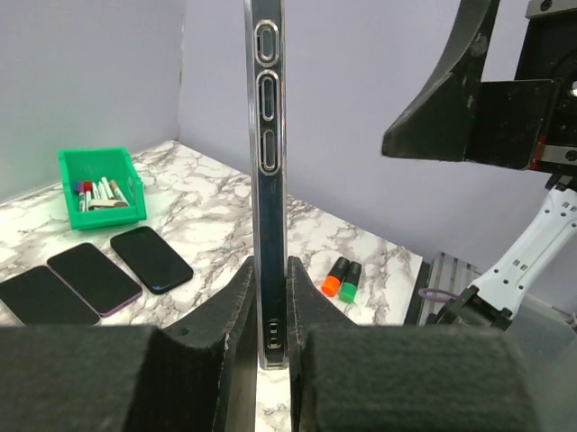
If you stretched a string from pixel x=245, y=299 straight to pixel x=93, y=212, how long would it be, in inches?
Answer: 23.1 in
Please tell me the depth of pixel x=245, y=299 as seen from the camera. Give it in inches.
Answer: 3.8 in
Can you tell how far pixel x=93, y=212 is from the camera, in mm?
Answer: 588 mm
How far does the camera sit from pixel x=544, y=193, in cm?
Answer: 65.4 cm
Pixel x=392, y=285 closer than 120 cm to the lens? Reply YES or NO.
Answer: YES
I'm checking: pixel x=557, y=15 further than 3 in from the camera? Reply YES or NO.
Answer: YES
